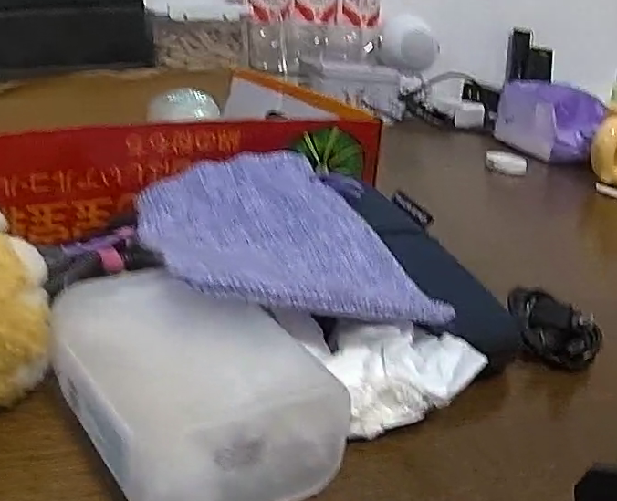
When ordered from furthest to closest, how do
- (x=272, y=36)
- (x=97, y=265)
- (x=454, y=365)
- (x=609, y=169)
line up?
(x=272, y=36) > (x=609, y=169) > (x=97, y=265) > (x=454, y=365)

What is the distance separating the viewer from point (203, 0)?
0.81 metres

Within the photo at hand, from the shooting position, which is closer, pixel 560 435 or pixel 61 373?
pixel 61 373

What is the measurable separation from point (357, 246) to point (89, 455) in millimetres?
139

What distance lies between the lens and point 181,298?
0.706 ft

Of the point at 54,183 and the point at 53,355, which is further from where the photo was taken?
the point at 54,183

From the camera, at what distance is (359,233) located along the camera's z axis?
290mm

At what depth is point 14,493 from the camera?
6.98 inches

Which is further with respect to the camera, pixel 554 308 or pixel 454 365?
pixel 554 308

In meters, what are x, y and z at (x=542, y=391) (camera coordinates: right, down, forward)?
(0.098, 0.054, 0.267)

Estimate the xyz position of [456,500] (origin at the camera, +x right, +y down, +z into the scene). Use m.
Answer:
(0.049, 0.075, 0.200)

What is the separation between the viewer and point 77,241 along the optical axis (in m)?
0.33

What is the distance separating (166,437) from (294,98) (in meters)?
0.36

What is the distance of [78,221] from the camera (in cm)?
32.8

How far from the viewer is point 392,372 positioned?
22.6 cm

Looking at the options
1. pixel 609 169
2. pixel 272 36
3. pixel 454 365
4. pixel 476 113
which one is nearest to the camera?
pixel 454 365

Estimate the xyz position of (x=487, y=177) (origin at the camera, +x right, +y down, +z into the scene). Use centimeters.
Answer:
(16.3, -6.8, 60.0)

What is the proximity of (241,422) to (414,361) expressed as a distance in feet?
0.26

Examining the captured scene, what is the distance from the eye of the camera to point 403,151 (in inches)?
26.13

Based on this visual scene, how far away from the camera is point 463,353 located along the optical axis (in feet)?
0.76

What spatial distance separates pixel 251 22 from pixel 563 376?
0.58m

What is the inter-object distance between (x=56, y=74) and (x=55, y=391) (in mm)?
522
